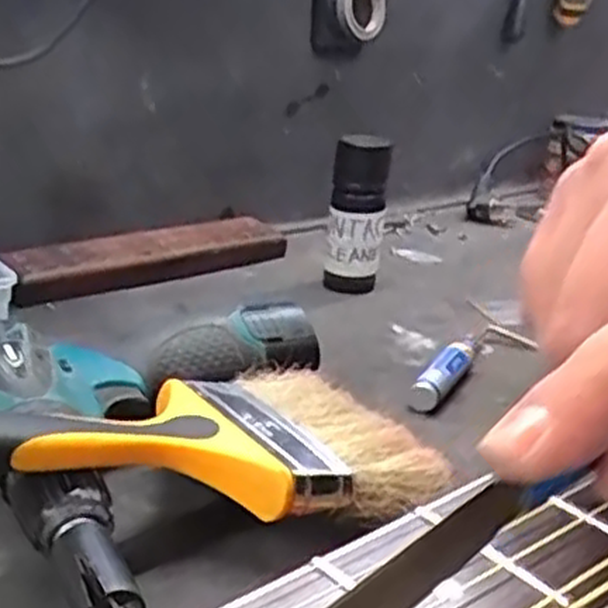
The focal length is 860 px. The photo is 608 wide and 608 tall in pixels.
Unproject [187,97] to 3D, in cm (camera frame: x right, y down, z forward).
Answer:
(-9.1, -15.8, 66.9)

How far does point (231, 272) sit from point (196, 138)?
109 millimetres

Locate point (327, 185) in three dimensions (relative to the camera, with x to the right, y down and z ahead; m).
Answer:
(0.020, -0.109, 0.816)

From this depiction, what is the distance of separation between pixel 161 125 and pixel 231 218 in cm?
11.0

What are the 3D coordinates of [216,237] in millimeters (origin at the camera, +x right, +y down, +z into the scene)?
(-71, -53, 688)

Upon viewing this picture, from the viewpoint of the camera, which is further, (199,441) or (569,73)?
(569,73)

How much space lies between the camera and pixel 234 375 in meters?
0.427

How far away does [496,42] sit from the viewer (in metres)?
0.911

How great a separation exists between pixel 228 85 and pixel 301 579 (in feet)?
1.916

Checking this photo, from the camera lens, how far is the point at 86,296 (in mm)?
601

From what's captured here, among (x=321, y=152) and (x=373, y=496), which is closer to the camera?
(x=373, y=496)

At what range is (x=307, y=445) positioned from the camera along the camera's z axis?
0.365 m

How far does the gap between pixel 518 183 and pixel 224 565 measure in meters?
0.773

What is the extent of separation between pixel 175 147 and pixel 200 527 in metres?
0.382

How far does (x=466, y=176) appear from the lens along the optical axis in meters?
0.974

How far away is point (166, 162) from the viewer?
26.24 inches

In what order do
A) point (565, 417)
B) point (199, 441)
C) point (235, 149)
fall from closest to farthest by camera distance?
point (565, 417)
point (199, 441)
point (235, 149)

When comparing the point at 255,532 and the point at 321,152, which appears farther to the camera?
the point at 321,152

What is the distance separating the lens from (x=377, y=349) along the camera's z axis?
1.880ft

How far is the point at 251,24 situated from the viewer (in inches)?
27.45

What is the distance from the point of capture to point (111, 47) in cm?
59.6

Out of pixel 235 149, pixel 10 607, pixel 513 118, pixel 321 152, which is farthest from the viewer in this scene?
pixel 513 118

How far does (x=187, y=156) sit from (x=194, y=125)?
0.024 m
